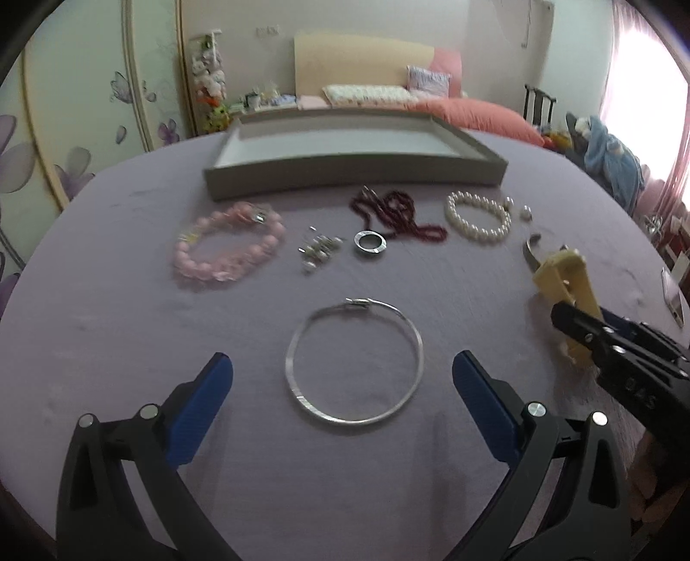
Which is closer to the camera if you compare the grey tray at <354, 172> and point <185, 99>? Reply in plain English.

The grey tray at <354, 172> is closer to the camera.

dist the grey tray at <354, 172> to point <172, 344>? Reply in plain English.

It comes to 20.5 centimetres.

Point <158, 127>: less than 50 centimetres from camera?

nope

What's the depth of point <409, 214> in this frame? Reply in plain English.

21.4 centimetres.

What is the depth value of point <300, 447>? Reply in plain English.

Estimated at 10.3 centimetres.

